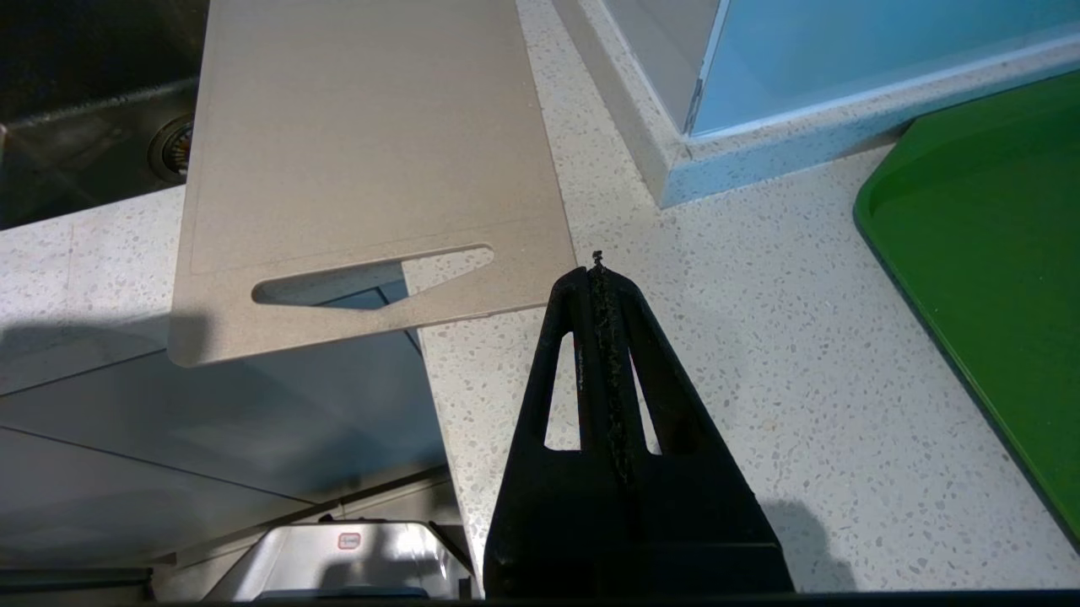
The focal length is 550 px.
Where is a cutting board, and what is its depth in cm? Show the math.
Location: (353, 143)
Endpoints: (186, 183), (558, 183)
Span in the image = 558 - 186 = 372 px
True span ≈ 25.3 cm
Depth = focal length × true span / span in the image = 550 × 25.3 / 372 = 37.4 cm
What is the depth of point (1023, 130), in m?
0.341
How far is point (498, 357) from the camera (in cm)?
31.1
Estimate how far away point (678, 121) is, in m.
0.309
